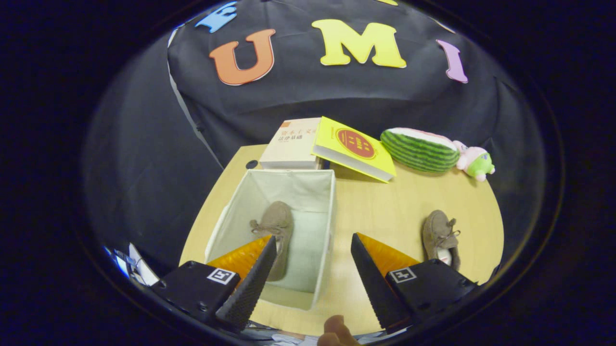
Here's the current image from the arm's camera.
The distance from the camera to the pale book @ x=291, y=144 is 45.4cm.
Seen from the camera, the yellow book @ x=353, y=148 lies at a depth of 41.3cm.
From the wooden table @ x=375, y=211 to the pale book @ x=291, y=144 it is 32.5cm.
The picture puts the wooden table @ x=375, y=211 at a depth of 37.6cm.
The z-distance from the camera to the spot at pixel x=418, y=115 is 53.4cm.
